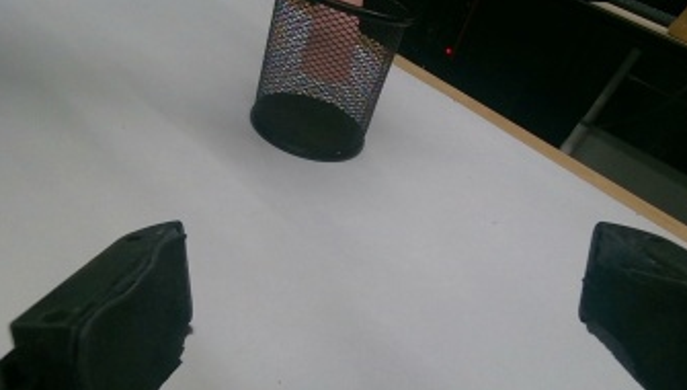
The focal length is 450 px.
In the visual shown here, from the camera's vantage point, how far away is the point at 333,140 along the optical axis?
29.1cm

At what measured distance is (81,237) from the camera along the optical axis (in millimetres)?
190

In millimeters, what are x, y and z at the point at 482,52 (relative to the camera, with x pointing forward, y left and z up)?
(1769, -550, 561)

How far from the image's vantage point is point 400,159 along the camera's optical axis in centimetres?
33.3

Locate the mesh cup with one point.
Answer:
(322,79)

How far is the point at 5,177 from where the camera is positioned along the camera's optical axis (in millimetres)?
203

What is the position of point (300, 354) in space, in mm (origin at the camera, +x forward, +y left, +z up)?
(176, 17, -64)

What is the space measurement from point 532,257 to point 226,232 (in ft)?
0.622

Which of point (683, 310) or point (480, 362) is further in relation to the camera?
point (480, 362)

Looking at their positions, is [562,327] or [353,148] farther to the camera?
[353,148]

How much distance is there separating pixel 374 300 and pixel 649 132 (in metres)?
1.655

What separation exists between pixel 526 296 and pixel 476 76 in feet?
5.572

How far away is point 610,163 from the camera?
1.580 metres

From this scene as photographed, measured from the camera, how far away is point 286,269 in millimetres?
210

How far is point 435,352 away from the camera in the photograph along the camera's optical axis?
0.647 feet

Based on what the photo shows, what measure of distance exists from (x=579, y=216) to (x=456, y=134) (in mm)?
123

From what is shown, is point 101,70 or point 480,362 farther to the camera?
point 101,70

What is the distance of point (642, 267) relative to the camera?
7.0 centimetres
